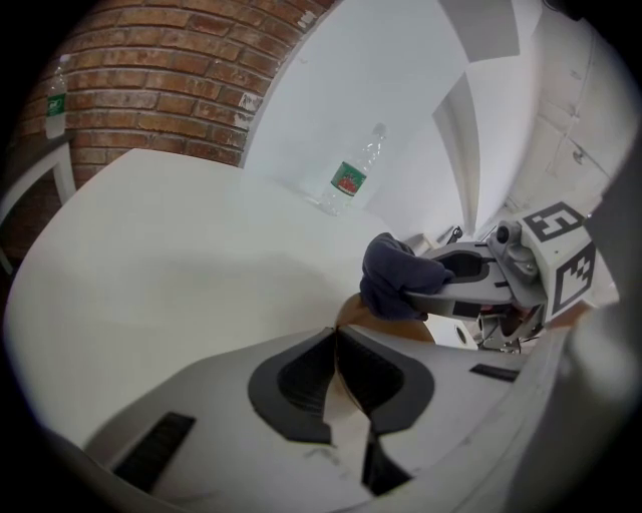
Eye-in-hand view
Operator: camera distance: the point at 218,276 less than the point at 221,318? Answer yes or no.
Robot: No.
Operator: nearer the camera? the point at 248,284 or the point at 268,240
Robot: The point at 248,284.
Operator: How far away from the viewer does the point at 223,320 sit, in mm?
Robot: Approximately 104mm.
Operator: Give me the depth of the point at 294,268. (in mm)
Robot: Approximately 187mm.
